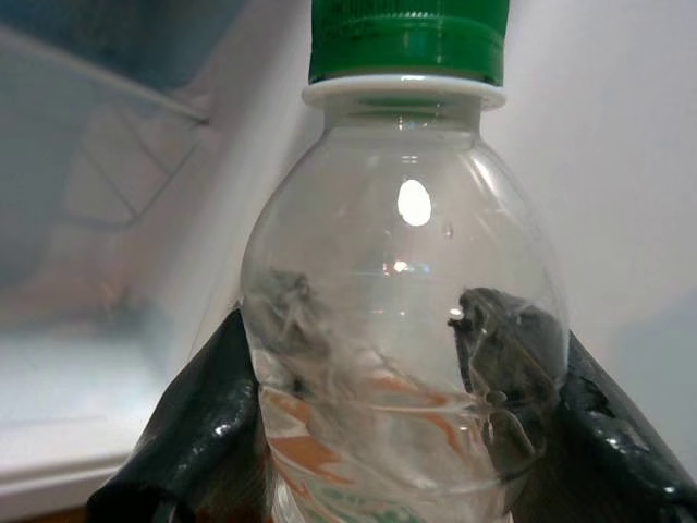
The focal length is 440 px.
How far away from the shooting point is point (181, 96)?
340 mm

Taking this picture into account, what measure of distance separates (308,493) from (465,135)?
6.2 centimetres

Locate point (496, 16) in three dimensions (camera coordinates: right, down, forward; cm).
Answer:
(2.0, -3.3, 6.0)

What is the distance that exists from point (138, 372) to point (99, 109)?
0.20 meters

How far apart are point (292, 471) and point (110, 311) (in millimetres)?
344

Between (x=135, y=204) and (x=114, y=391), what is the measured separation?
0.16m

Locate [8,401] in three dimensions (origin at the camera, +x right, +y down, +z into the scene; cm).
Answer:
(-19.3, 8.1, 24.5)

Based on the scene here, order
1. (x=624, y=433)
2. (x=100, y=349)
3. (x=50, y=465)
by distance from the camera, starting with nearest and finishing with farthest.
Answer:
(x=624, y=433) → (x=50, y=465) → (x=100, y=349)

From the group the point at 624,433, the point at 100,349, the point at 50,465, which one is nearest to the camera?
the point at 624,433

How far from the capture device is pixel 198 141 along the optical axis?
314 millimetres

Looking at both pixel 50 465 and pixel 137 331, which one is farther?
pixel 137 331

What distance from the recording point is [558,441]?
0.07m

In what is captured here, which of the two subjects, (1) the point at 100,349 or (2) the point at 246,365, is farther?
(1) the point at 100,349

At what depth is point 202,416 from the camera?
2.34 inches

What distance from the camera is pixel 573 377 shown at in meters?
0.07

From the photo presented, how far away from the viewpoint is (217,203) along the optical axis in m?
0.29

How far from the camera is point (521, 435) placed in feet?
0.22

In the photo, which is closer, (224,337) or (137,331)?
(224,337)

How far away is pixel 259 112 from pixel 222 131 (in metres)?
0.04

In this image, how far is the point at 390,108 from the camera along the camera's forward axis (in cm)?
6.5

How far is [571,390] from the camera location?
6.5 cm

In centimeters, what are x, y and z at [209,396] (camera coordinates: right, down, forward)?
(-2.0, 2.0, 6.2)

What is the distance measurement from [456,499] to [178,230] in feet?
0.97
